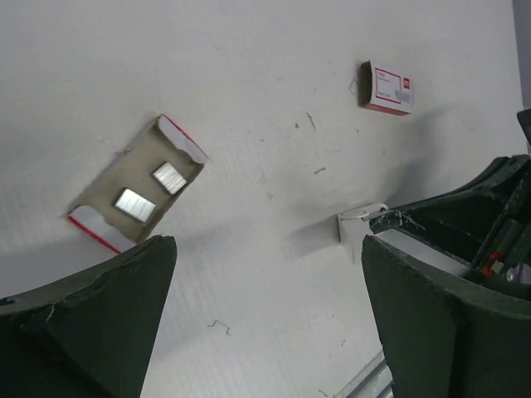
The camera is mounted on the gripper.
The true length of the box at (98, 211), not its pixel size, is 7.5 cm.
The box at (98, 211) has a width of 3.8 cm.
